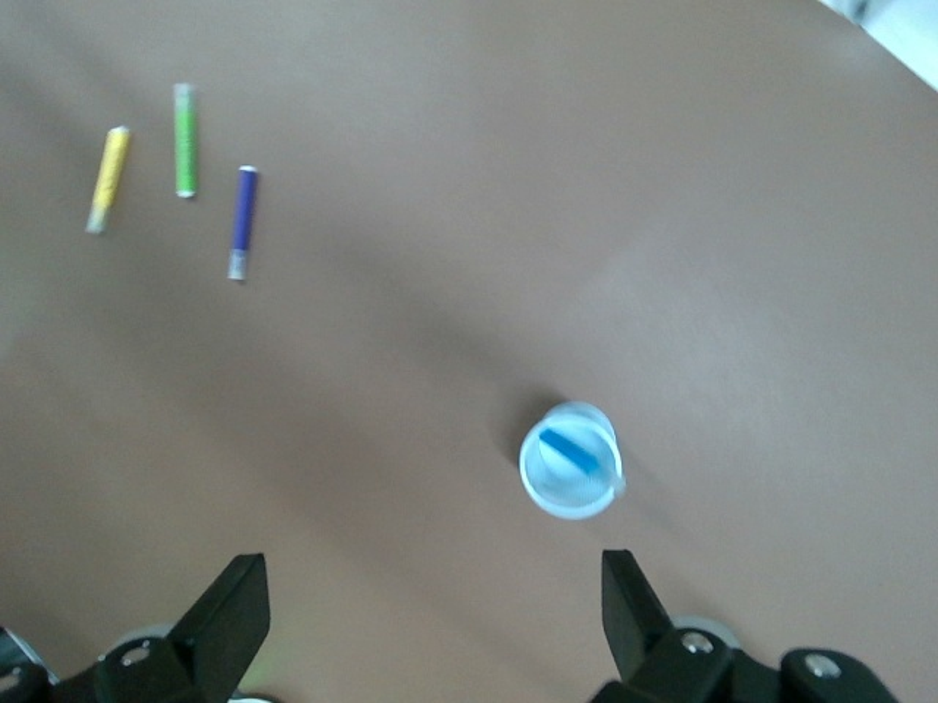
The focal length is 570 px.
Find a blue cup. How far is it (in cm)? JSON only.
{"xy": [572, 460], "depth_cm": 58.1}
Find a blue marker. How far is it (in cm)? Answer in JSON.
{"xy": [245, 175], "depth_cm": 65.6}
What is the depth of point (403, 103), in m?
0.618
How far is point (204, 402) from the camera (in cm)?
69.3
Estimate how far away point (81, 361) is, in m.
0.733
